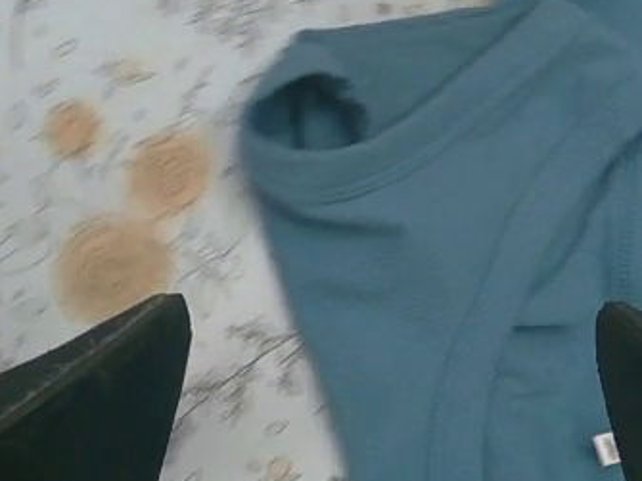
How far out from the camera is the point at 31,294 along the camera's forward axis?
0.279 meters

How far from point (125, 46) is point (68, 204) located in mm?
63

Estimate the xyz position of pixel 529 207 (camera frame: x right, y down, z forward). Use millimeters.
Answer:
(79, -12, 279)

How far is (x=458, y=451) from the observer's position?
0.266 meters

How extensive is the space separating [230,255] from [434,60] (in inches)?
4.26

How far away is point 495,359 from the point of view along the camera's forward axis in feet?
0.901

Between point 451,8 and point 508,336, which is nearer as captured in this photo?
point 508,336

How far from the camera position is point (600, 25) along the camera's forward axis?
0.926 feet

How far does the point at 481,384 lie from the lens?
272mm

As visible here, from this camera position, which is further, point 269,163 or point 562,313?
point 562,313

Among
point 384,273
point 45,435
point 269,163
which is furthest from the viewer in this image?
point 384,273

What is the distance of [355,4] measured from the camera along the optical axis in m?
0.298

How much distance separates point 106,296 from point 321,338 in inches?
3.10

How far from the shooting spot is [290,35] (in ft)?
0.966

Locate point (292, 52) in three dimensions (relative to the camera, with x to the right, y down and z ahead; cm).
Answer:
(-1.0, -6.5, 26.2)

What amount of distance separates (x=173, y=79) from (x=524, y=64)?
134 mm

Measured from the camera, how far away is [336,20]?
0.297 m

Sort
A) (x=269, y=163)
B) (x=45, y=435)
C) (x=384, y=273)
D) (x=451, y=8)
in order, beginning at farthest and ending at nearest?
(x=451, y=8) > (x=384, y=273) > (x=269, y=163) > (x=45, y=435)

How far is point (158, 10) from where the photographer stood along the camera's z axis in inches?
11.55

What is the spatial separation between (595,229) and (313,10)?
14.1cm

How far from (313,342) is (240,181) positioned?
0.066 meters

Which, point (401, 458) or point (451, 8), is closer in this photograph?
point (401, 458)

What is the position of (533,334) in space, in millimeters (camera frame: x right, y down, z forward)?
(81, 36, 280)
